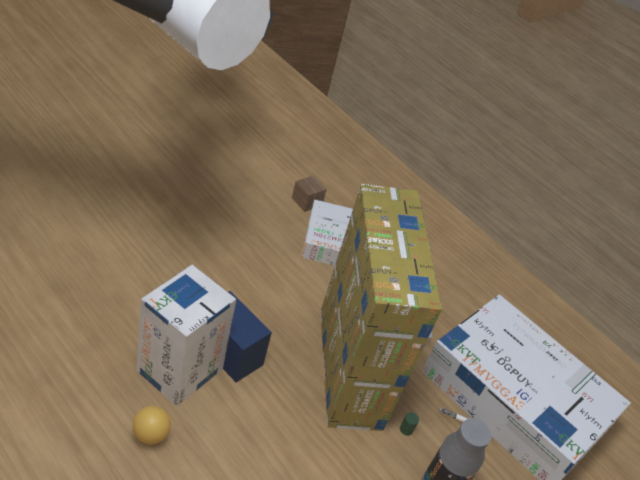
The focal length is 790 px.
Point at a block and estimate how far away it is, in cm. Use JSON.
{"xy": [308, 192], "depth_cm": 106.3}
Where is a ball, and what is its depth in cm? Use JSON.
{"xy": [151, 425], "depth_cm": 76.9}
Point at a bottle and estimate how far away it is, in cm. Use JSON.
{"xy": [460, 453], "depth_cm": 74.8}
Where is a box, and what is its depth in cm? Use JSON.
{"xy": [184, 333], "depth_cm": 74.5}
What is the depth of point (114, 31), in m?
1.29
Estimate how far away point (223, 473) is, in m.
0.79
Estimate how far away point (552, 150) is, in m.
2.73
